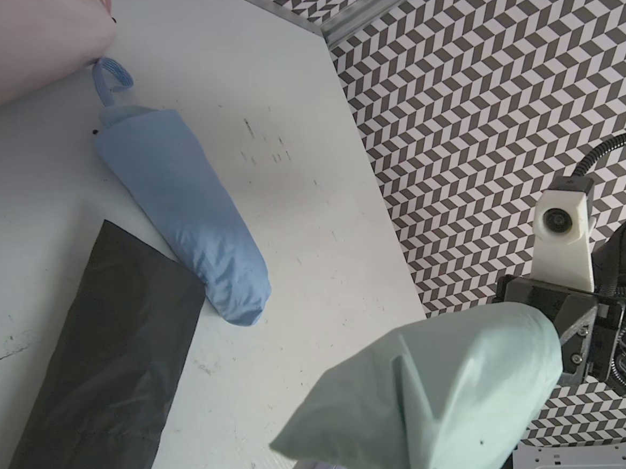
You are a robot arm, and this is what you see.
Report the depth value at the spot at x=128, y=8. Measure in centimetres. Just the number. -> 41.2
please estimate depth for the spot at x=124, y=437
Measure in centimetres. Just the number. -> 23.5
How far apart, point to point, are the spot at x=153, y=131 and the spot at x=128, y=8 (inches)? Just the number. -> 6.3
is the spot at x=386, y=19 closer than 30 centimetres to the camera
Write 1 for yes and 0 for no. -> 0
